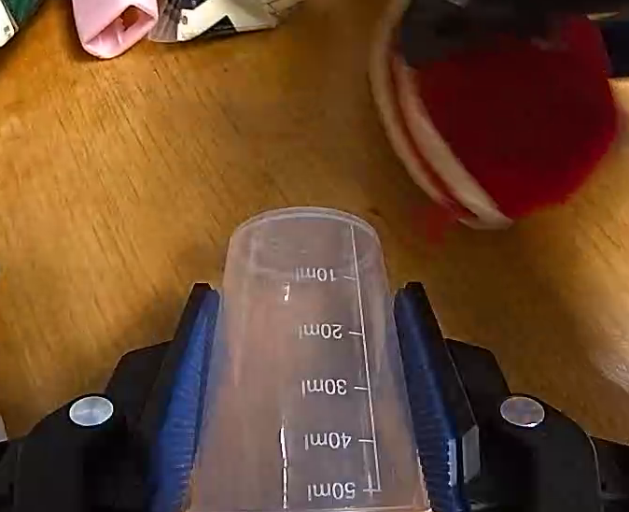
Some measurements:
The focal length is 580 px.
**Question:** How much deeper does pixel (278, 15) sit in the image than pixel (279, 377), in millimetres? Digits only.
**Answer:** 67

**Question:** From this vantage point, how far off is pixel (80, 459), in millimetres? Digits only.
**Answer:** 67

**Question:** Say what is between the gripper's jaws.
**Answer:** A clear plastic measuring cup is between the gripper's jaws.

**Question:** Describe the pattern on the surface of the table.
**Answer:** brown wood grain

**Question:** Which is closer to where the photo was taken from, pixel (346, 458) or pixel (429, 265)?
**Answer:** pixel (346, 458)

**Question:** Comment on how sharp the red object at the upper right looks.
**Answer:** It looks somewhat blurry, with smeared edges.

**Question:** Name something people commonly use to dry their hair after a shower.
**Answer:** a towel

